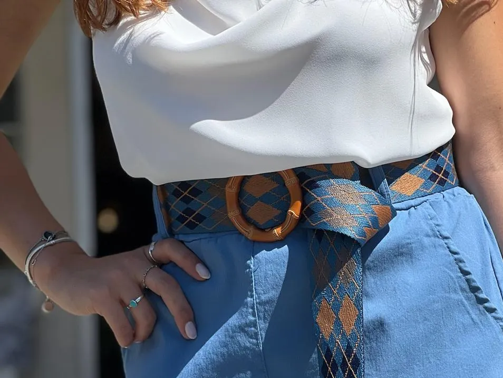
Query: Please, the length of the silver bangle bracelet at 36,252? Reply in plain English.
Result: I'd say 0.3 ft.
Query: would the round buckle at 251,226 be more than 0.43 ft across
Yes or no?
Result: no
Query: Where along the depth axis is the round buckle at 251,226, counting from the camera? Reply in plain English.
Result: Maybe 5.0 ft.
